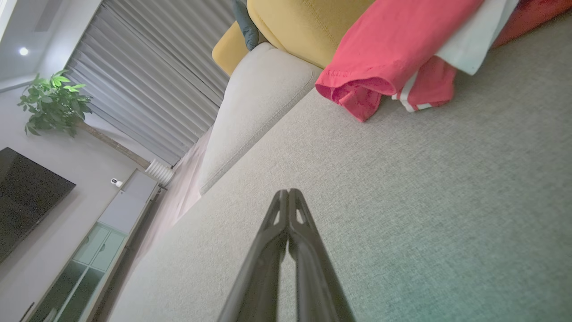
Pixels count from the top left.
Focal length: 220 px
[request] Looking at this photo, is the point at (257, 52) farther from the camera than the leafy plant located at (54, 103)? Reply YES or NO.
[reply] NO
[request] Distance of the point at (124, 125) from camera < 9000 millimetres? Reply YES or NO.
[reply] YES
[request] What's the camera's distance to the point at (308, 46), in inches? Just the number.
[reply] 24.7
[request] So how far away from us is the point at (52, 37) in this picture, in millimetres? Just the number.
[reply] 2834
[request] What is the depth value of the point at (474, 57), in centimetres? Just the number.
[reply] 14.4
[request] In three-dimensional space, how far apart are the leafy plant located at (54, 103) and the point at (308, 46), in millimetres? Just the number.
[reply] 3502
